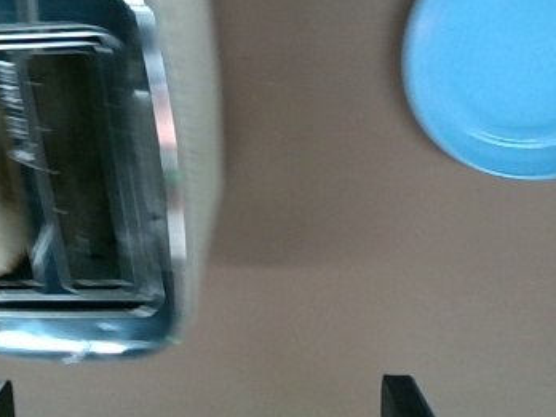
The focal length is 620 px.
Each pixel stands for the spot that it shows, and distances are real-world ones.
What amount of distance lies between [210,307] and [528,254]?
0.28 metres

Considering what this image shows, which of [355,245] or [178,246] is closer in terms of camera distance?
[178,246]

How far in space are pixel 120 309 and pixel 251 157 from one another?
0.615 ft

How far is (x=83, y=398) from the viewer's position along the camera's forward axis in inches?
25.43

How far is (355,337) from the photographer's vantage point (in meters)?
0.59

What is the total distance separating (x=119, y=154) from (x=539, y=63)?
314 millimetres

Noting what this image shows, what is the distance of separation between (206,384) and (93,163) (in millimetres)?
368

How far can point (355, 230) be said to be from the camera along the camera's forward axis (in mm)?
535

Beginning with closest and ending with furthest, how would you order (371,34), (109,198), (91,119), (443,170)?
1. (91,119)
2. (109,198)
3. (371,34)
4. (443,170)

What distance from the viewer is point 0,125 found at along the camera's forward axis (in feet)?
1.02

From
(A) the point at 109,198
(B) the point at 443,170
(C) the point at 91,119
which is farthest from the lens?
(B) the point at 443,170

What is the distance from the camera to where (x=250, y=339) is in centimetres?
59.9

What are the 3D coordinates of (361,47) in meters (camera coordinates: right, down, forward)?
(0.062, -0.120, 0.456)

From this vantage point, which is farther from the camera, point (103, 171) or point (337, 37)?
point (337, 37)

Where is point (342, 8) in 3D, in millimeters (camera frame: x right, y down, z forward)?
(47, -145, 442)

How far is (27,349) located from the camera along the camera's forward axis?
372 millimetres

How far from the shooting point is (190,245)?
35.0 cm

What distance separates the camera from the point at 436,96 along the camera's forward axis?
46.0cm

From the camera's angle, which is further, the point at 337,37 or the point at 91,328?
the point at 337,37

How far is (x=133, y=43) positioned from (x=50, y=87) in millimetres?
53

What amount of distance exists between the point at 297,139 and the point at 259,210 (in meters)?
0.07

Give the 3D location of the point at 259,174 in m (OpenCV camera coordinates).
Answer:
(-0.016, -0.028, 0.511)

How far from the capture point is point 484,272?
0.55 metres
